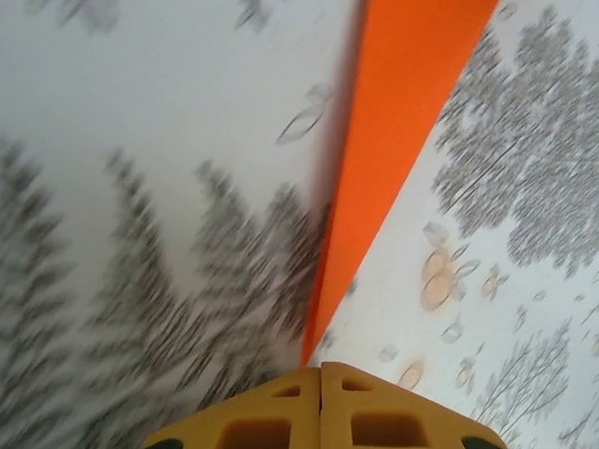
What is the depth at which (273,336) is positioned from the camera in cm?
8.5

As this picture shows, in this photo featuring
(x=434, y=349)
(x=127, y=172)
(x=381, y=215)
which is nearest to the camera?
(x=127, y=172)

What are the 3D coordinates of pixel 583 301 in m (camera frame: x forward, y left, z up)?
(0.175, -0.113, -0.031)

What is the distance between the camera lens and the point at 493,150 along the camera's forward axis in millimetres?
112

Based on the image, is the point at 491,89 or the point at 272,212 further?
the point at 491,89

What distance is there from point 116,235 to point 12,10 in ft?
0.10

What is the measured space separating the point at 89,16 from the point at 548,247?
14.3cm

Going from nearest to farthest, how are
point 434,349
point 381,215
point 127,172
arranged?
1. point 127,172
2. point 381,215
3. point 434,349

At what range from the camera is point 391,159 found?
0.09 m

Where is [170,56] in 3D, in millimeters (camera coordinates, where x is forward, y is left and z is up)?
(61, 18, 23)

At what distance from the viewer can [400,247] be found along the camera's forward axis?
0.328 ft

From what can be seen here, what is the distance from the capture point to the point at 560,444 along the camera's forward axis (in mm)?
203

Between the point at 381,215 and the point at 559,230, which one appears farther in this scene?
the point at 559,230

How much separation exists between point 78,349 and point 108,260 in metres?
0.01

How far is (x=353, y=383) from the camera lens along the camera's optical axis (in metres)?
0.08

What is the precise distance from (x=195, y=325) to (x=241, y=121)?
34 mm

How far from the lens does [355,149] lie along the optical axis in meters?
0.08

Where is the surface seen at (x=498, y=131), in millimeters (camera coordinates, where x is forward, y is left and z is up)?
(111, -50, 23)

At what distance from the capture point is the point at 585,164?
146 millimetres

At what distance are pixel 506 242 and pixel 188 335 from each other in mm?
95

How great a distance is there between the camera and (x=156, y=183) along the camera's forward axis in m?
0.07

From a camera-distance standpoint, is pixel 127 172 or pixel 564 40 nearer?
pixel 127 172

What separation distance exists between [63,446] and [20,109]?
1.89 inches
